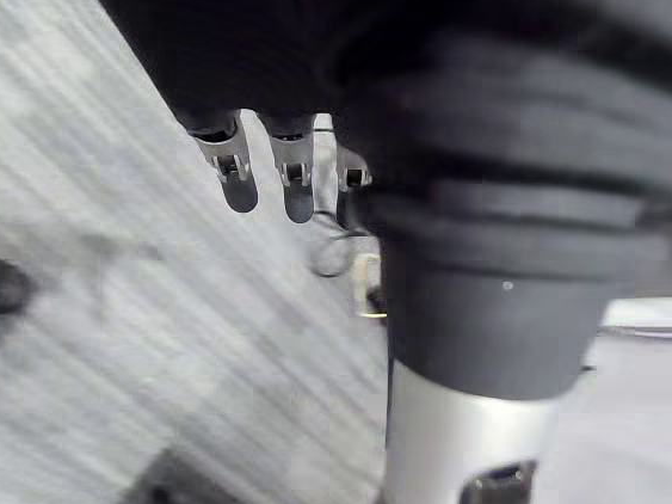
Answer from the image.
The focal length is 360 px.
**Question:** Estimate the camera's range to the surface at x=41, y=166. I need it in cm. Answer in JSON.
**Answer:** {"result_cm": 49.4}

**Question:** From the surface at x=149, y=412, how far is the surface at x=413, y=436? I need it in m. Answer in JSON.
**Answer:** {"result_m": 0.592}

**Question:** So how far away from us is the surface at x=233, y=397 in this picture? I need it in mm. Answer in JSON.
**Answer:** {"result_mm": 605}

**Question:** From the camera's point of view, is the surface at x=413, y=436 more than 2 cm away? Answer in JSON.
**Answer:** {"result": true}

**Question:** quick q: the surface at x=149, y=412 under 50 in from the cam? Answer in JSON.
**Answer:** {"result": true}

